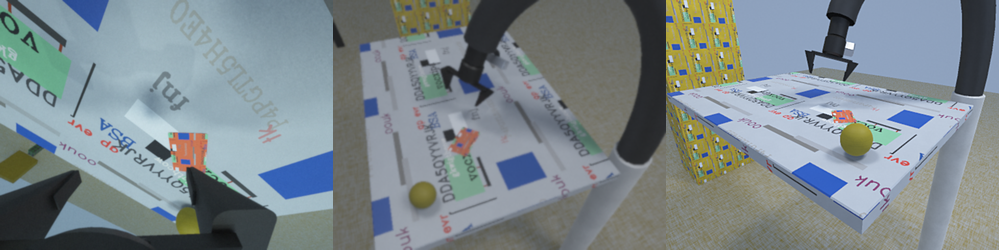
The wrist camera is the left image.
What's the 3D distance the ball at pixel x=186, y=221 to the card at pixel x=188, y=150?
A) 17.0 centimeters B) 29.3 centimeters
A) 17.0 centimeters
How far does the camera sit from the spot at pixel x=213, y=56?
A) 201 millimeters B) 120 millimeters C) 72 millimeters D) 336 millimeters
B) 120 millimeters
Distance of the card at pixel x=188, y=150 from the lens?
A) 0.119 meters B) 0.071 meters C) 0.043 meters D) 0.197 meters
D) 0.197 meters
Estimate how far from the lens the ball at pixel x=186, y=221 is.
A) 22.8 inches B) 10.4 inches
B) 10.4 inches
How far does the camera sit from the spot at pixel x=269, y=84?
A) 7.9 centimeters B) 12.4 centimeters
B) 12.4 centimeters
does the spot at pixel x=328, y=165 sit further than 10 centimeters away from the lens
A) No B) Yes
B) Yes
